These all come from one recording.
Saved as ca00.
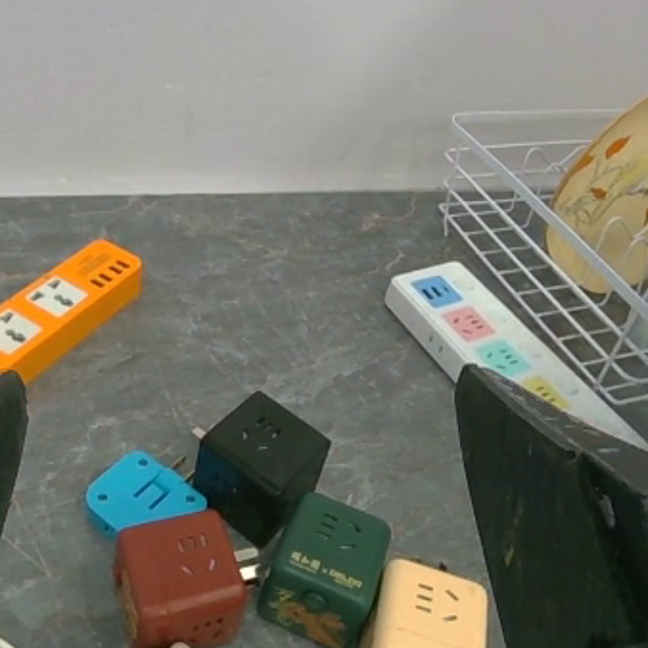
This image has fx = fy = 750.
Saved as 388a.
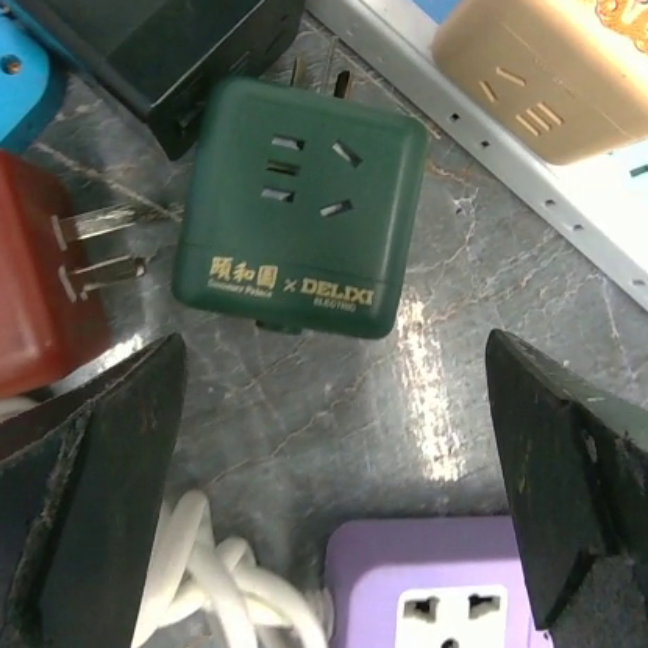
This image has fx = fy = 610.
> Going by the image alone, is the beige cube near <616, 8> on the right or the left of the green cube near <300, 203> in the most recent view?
right
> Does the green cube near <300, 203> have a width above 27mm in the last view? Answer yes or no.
yes
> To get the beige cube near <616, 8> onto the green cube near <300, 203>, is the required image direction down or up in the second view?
down
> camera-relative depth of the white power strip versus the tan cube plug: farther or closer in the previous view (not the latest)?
farther
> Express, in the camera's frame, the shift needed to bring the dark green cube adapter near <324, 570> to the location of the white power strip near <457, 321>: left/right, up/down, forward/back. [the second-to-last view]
right by 130mm, up by 125mm and forward by 217mm
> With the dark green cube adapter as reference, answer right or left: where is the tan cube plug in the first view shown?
right
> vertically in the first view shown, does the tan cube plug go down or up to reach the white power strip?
up
